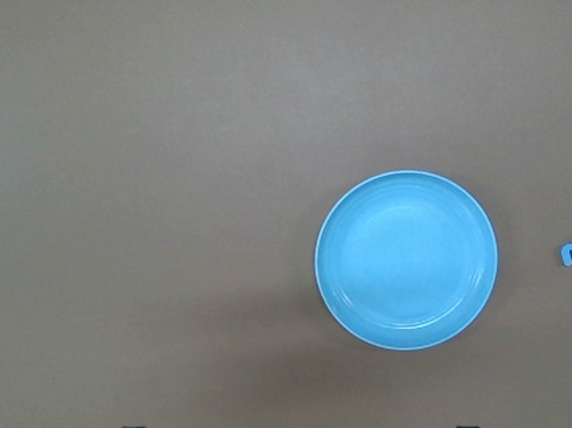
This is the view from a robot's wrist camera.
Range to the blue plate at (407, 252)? 579 mm or so.
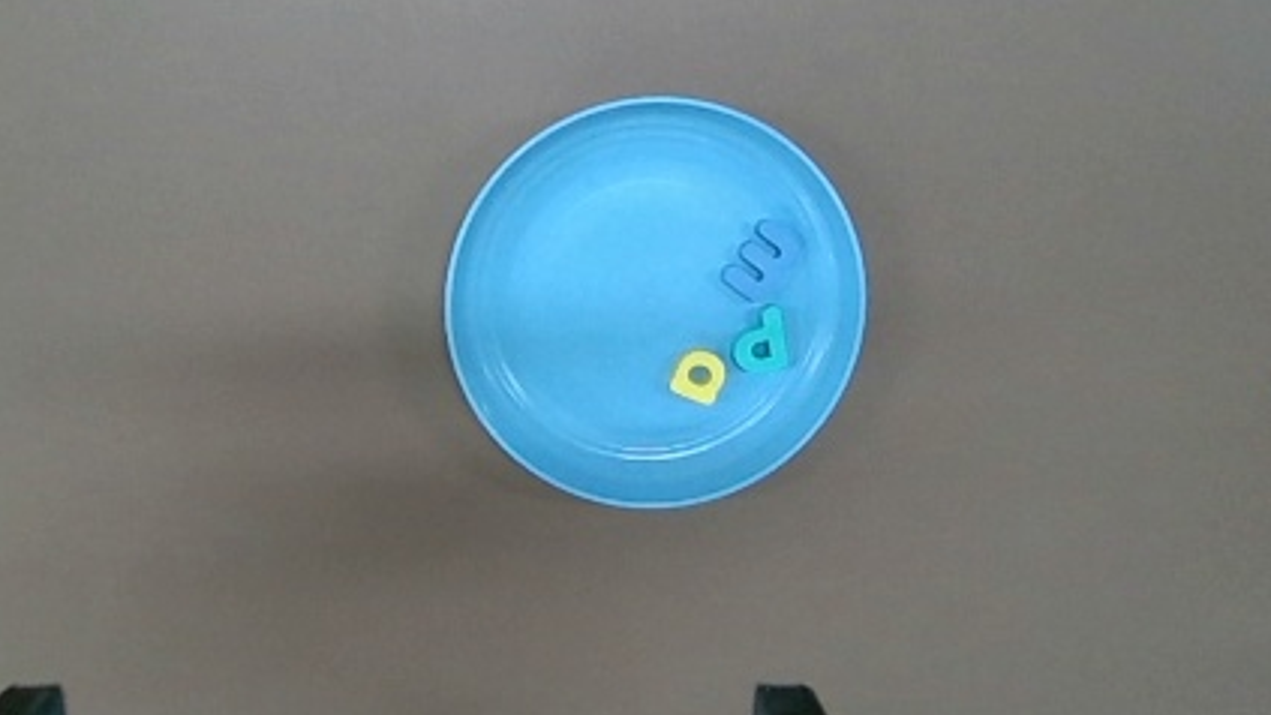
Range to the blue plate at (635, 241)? 559 mm or so.
